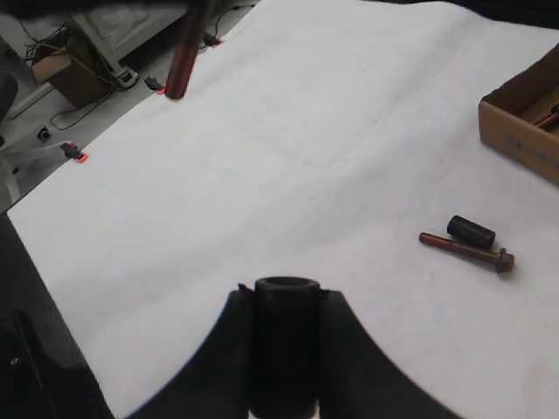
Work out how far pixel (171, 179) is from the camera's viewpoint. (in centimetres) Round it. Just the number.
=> 56
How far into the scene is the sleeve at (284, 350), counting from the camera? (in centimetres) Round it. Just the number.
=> 10
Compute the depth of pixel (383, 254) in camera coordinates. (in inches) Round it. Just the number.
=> 15
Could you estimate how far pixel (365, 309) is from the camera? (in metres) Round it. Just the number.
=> 0.36
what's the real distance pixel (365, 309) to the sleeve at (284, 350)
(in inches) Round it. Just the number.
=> 11
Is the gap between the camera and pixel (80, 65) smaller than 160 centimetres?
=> No
